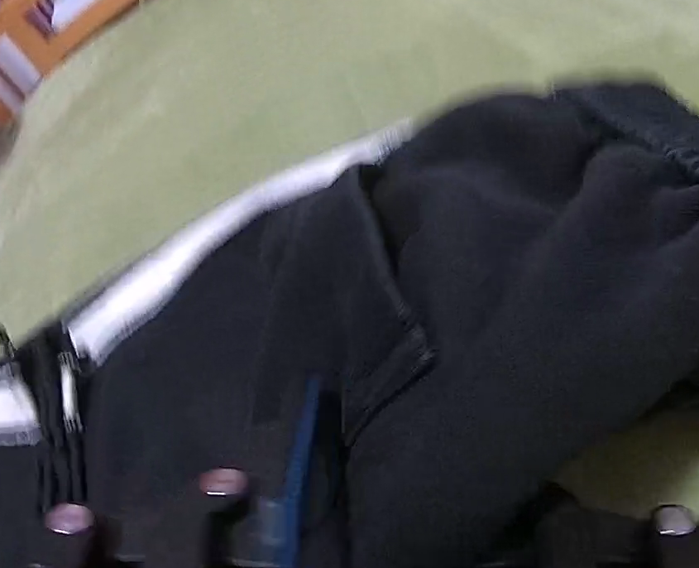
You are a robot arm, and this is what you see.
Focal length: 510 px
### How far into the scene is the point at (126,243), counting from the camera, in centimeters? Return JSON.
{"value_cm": 39.4}

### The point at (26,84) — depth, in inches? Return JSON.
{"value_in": 76.9}

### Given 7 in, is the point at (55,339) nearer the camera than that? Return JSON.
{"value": false}

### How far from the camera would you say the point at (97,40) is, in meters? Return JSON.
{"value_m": 0.967}

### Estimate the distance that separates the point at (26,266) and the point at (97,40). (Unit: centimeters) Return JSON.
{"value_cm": 74.3}

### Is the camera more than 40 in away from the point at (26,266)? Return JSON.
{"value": false}

